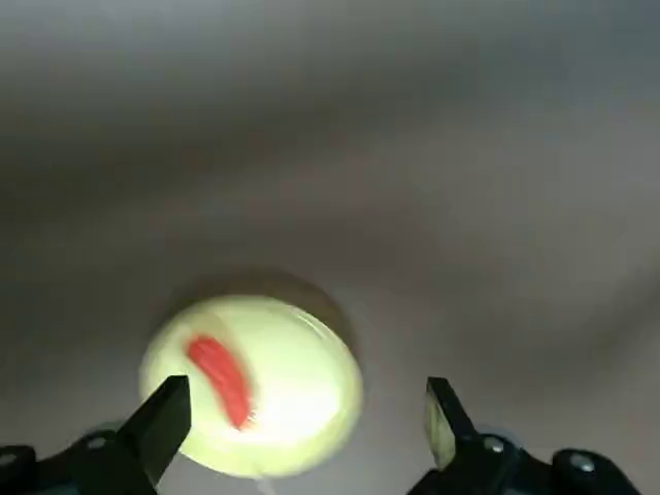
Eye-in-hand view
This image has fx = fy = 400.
> How much further from the lens than the spot at pixel (451, 449) is the round yellow plate at (308, 371)?
0.263m
> I want to know how far the spot at pixel (491, 184) is from the camera.
0.327m
> Measure how far the round yellow plate at (308, 371) and the spot at pixel (343, 336) are from each other.
0.048m
